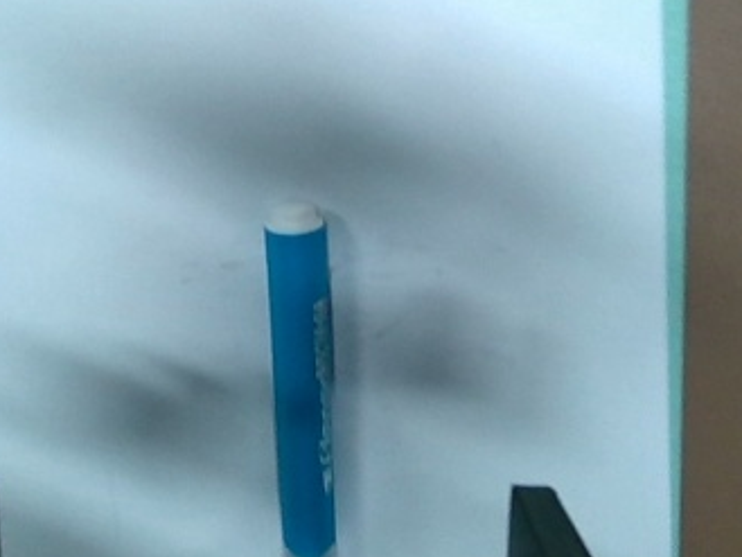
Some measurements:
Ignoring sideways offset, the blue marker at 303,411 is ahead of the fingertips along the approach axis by 0.069 m.
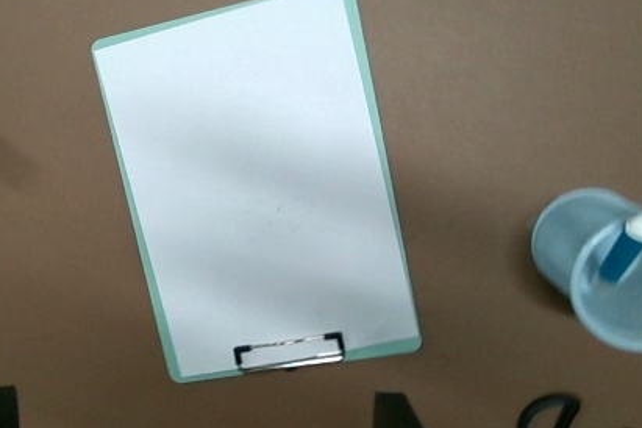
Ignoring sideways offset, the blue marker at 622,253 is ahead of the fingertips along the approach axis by 0.217 m.
